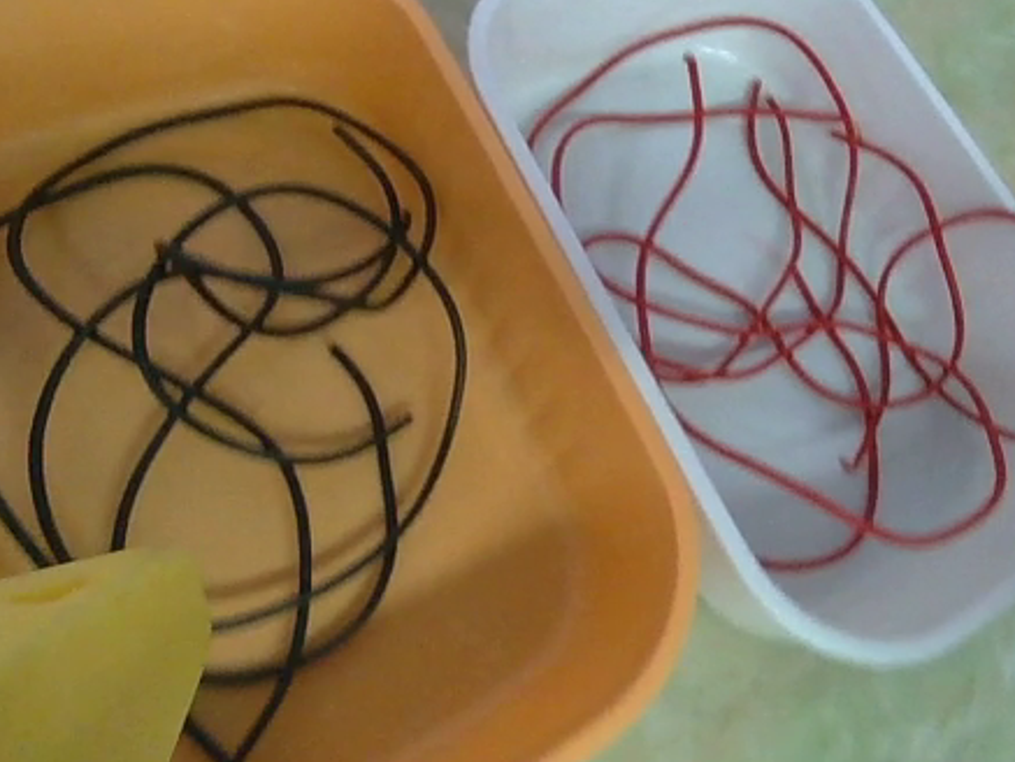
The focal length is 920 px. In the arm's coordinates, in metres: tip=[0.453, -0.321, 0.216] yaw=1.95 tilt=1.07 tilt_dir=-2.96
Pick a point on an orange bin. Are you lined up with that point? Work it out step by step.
Orange bin: pixel (523, 630)
Spot straight below the gripper: (430, 685)
Offset right in the picture ≈ 0.025 m
Offset up in the picture ≈ 0.016 m
Picture right, in the arm's axes = (cos(yaw), sin(yaw)) = (cos(1.95), sin(1.95)) = (-0.370, 0.929)
Picture up, in the arm's axes = (-sin(yaw), cos(yaw)) = (-0.929, -0.370)
Move = offset right × picture right + offset up × picture up = 0.025 × (-0.370, 0.929) + 0.016 × (-0.929, -0.370) = (-0.024, 0.017) m
New position = tip + move = (0.453, -0.321) + (-0.024, 0.017) = (0.429, -0.304) m
Length of the move = √((-0.024)² + 0.017²) = 0.029 m
Lined up (within 0.02 m)? 0.029 ≥ 0.02, so no
